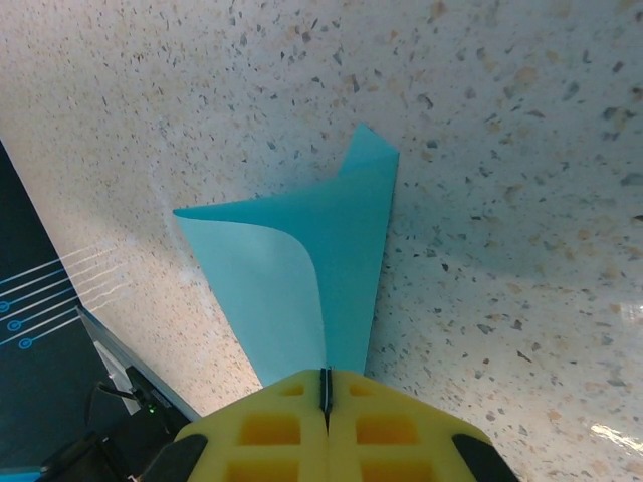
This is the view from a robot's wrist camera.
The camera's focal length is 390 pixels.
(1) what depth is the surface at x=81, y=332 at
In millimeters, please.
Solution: approximately 693 millimeters
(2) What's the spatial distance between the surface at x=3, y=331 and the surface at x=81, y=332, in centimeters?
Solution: approximately 11.2 centimeters
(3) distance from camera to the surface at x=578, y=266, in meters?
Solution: approximately 0.088 meters
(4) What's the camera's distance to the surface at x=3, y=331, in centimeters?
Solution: approximately 60.8 centimeters
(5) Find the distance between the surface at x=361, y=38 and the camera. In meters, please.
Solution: approximately 0.101 meters
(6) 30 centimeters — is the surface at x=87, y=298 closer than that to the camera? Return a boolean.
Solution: false
